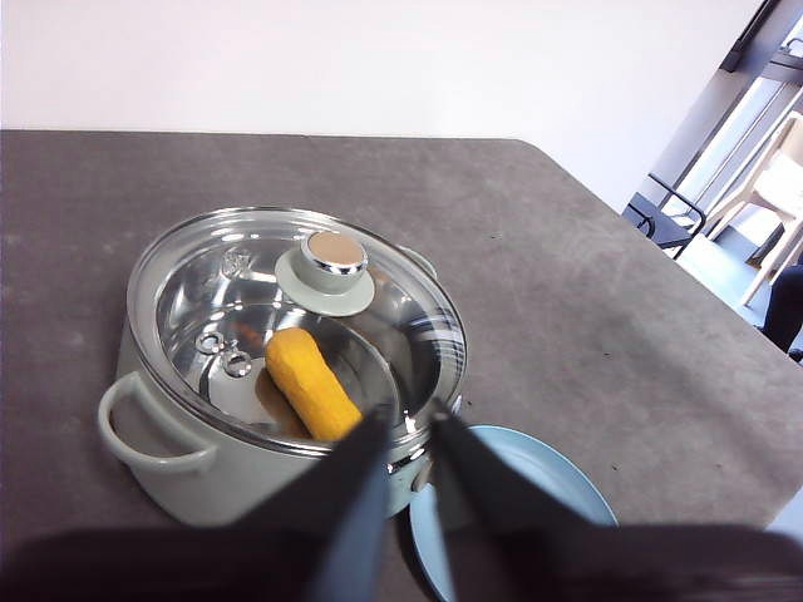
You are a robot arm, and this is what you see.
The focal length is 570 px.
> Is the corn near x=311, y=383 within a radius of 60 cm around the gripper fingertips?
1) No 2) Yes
2
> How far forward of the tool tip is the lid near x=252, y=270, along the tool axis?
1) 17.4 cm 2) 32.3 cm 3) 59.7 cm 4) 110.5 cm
2
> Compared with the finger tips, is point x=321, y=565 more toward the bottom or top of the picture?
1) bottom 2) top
1
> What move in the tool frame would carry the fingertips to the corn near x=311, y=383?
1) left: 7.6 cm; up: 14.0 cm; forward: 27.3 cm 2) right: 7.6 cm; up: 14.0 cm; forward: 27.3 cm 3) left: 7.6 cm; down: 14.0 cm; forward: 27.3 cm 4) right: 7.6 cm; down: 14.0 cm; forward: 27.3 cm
3
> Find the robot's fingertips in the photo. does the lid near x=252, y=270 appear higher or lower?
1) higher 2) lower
1
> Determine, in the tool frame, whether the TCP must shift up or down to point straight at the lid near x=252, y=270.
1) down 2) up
1
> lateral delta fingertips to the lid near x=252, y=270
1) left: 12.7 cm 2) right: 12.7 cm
1
